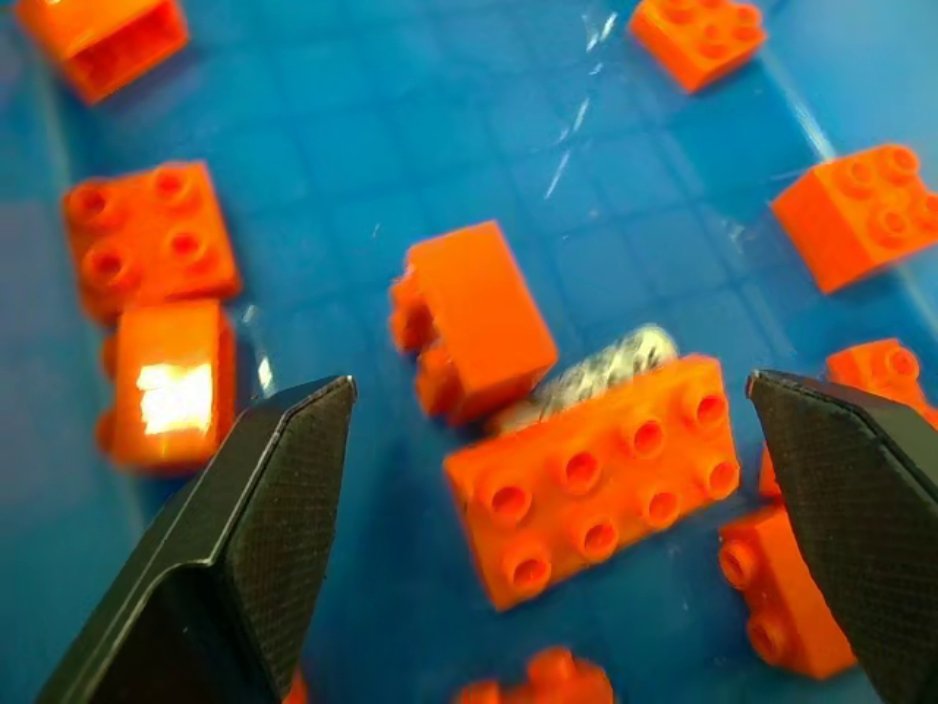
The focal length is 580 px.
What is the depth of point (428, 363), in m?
0.118
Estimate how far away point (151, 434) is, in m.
0.104
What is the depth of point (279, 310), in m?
0.131
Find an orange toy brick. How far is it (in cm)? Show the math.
Pixel: (554, 495)
Edges: (573, 406), (630, 543)
Apparent span = √((630 − 573)² + (543 − 406)²) = 148 px
Real span ≈ 2.9 cm
Distance from the camera = focal length × real span ÷ apparent span = 580 × 2.9 ÷ 148 = 11.4 cm
